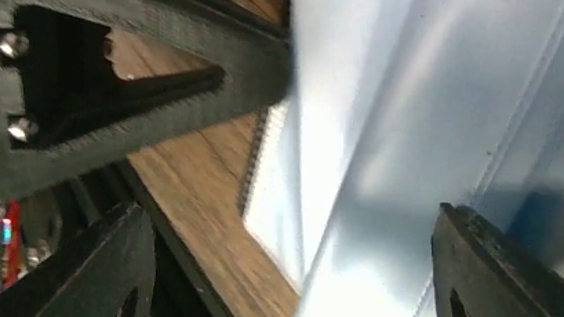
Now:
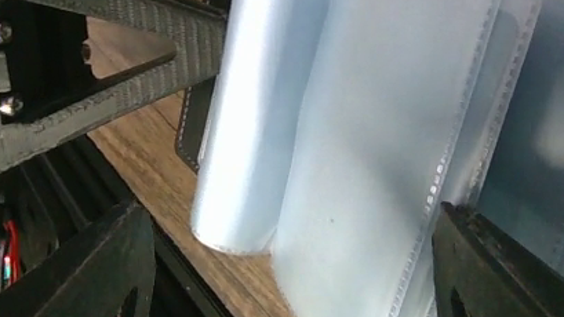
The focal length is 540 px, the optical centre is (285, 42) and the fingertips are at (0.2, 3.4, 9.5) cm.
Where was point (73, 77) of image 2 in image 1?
[92, 78]
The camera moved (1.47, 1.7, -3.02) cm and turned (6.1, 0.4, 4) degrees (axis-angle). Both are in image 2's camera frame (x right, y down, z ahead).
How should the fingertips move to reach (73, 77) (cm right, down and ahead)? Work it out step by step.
Match in image 1: (92, 78)
Lens distortion: small
With the camera's turn undone = (92, 78) rotated by (-6.1, -0.4, -4) degrees = (90, 150)
Disparity in y = 150 - 77 = 73 px
Pixels from centre = 150 - 42 = 108 px
Depth = (focal length * move down - pixels from centre * move ahead) / disparity = (540 * 1.7 - 108 * (-3.02)) / 73 = (918 - (-326.16)) / 73 = 1244.16 / 73 = 17.0 cm
Right of the camera = (x - centre x) * depth / focal length = (73 - 285) * 17.0 / 540 = -6.7 cm
Down from the camera = (y - centre y) * depth / focal length = (77 - 42) * 17.0 / 540 = 1.1 cm
Offset = (right, down, depth) - fingertips = (-6.7, 1.1, 17.0) - (0.2, 3.4, 9.5) = (-6.9, -2.3, 7.5) cm
Would the fingertips close on that exact spot? no
